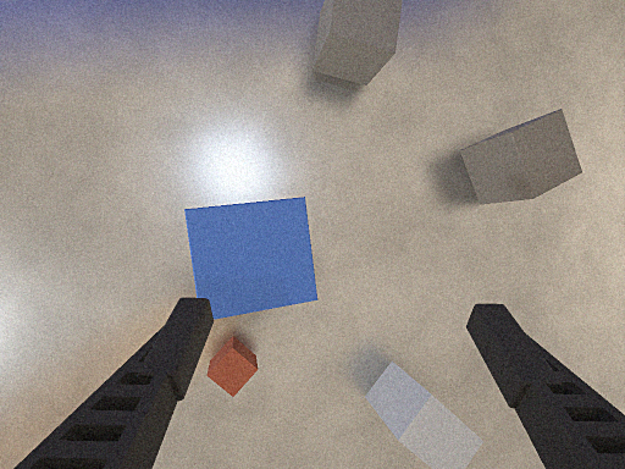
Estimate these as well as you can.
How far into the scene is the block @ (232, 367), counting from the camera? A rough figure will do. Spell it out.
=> Twenty-two centimetres.
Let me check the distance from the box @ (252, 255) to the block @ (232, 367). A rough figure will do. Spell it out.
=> Nine centimetres.
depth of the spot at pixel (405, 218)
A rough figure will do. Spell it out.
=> Twenty-eight centimetres.
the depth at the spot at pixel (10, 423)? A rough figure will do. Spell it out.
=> Twenty-one centimetres.
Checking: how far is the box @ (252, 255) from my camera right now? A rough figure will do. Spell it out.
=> Nineteen centimetres.
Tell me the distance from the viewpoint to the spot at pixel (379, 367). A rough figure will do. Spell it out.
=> Twenty-seven centimetres.
